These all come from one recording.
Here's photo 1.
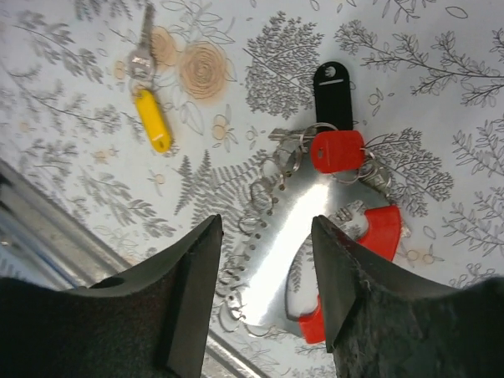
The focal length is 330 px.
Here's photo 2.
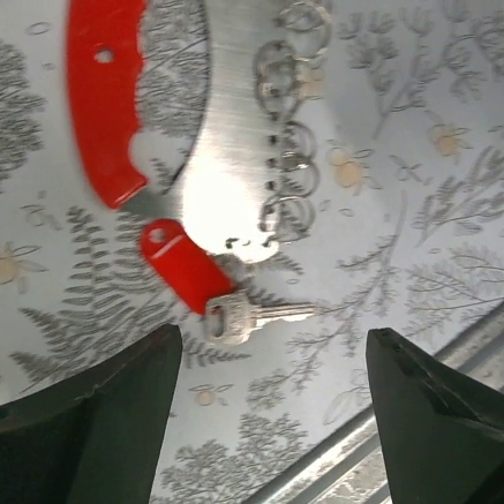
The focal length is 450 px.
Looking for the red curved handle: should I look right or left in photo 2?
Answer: left
